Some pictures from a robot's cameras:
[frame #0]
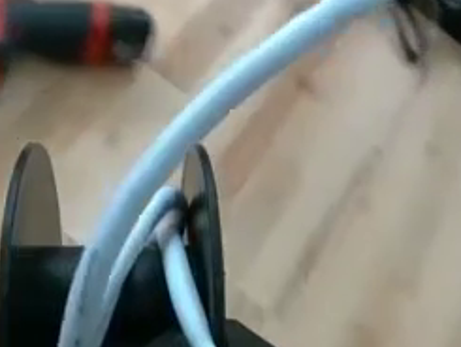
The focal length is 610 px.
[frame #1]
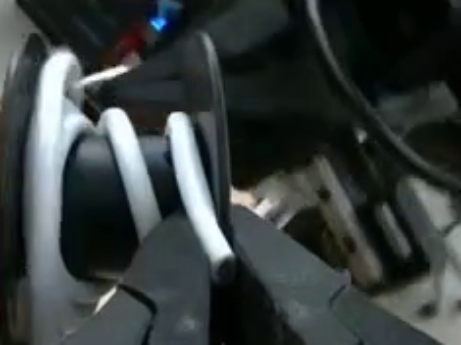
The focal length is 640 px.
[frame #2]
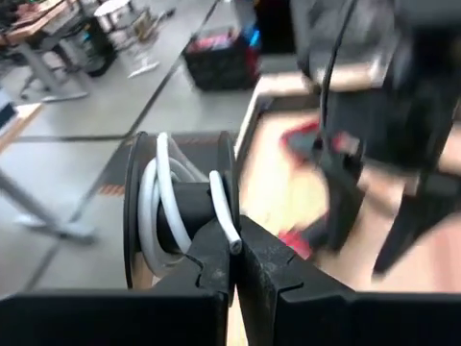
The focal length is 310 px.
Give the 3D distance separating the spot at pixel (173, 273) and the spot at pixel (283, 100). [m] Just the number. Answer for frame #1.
0.159
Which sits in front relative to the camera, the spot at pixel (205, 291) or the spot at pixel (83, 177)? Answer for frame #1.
spot at pixel (205, 291)
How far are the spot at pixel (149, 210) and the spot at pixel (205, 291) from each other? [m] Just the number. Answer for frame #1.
0.037
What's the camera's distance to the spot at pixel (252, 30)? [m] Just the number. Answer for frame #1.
0.236
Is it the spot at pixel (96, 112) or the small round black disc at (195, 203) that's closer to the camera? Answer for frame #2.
small round black disc at (195, 203)
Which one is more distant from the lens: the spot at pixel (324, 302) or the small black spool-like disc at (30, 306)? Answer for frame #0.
spot at pixel (324, 302)
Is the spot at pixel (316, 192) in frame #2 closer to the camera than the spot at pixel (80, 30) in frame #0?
No.
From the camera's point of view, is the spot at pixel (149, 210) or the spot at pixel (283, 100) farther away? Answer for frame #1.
spot at pixel (283, 100)
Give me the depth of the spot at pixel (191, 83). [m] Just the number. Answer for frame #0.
0.574
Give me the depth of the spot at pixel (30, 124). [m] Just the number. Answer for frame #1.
0.114
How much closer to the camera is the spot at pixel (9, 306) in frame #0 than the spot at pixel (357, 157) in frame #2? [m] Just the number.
0.161
